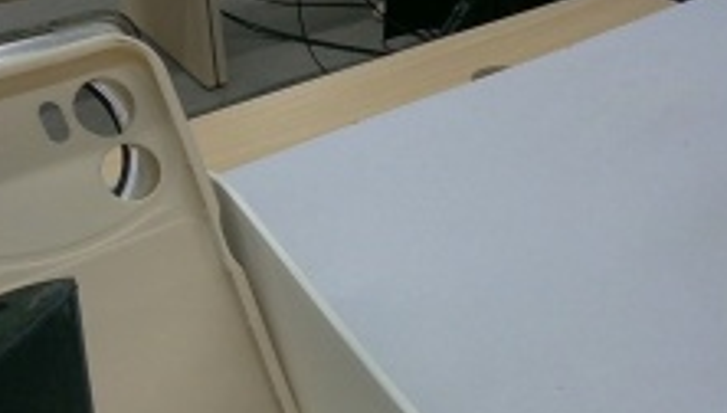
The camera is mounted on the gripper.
Which one is less deep in the scene, the spot at pixel (640, 217) or the beige phone case at (106, 339)? Answer in a sentence.
Comparing how far the spot at pixel (640, 217) and the beige phone case at (106, 339) are from the camera, the nearer is the beige phone case at (106, 339).
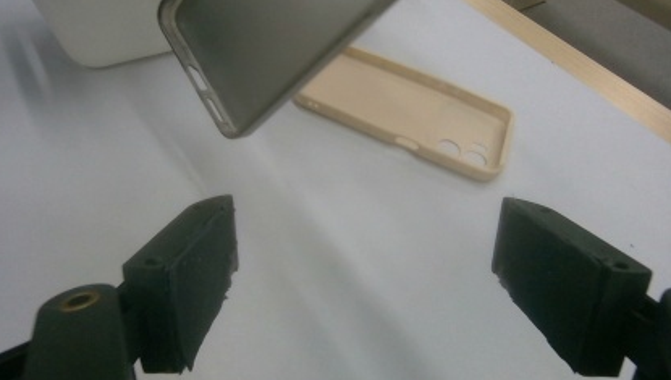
Which one is less deep in the scene, the beige case at (411, 110) or the spot at pixel (78, 254)? Answer in a sentence.
Comparing how far the beige case at (411, 110) and the spot at pixel (78, 254) are from the camera, the nearer is the spot at pixel (78, 254).
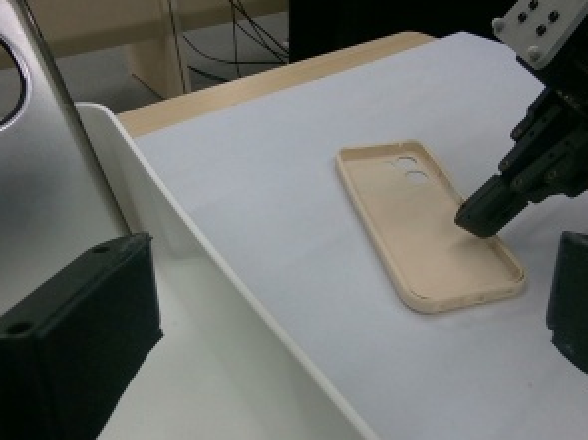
Which one is less deep in the scene, the beige soft phone case at (429, 223) or the spot at pixel (299, 124)? Answer in a sentence.
Comparing how far the beige soft phone case at (429, 223) and the spot at pixel (299, 124) are from the camera, the nearer is the beige soft phone case at (429, 223).
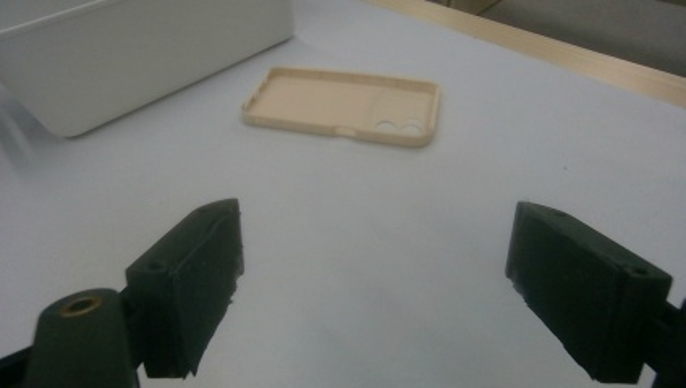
Which one is less deep in the scene, the spot at pixel (497, 125) or the spot at pixel (232, 372)? Answer in a sentence.
Comparing how far the spot at pixel (497, 125) and the spot at pixel (232, 372) are from the camera, the nearer is the spot at pixel (232, 372).
